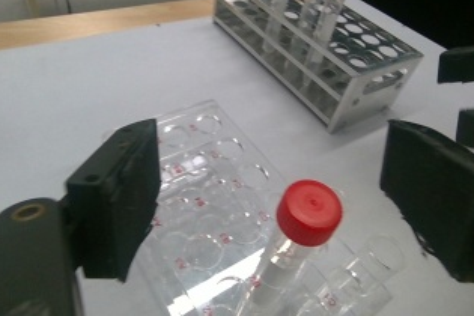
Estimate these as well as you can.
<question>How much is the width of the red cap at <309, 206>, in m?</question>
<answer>0.020 m, roughly.</answer>
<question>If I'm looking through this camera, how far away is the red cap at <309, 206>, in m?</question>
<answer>Around 0.108 m.</answer>
